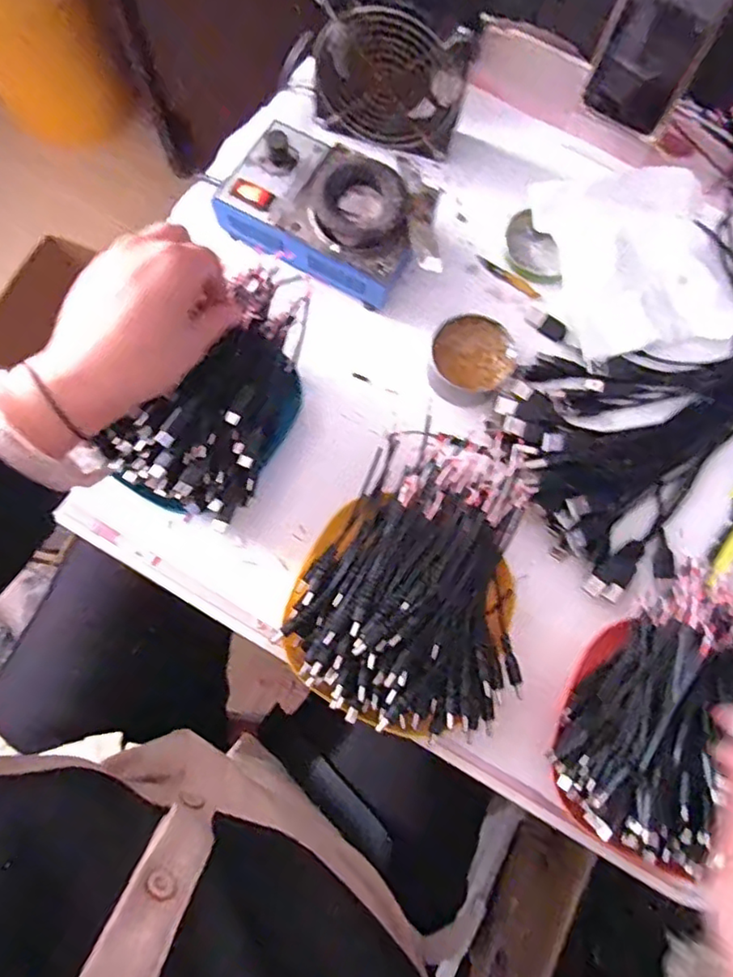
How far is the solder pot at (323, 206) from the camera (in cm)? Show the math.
Endpoints: (231, 173), (408, 263)
Actual size: about 15.3 cm
Apparent size = sqrt((408 - 231)^2 + (263 - 173)^2) = 199 px
Focal length: about 610 px
Depth = focal length * actual size / apparent size = 610 * 15.3 / 199 = 46.9 cm
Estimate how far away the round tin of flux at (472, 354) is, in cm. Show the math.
Endpoints: (472, 313), (472, 406)
Actual size: about 6.9 cm
Apparent size = 406 - 313 = 93 px
Depth = focal length * actual size / apparent size = 610 * 6.9 / 93 = 45.3 cm
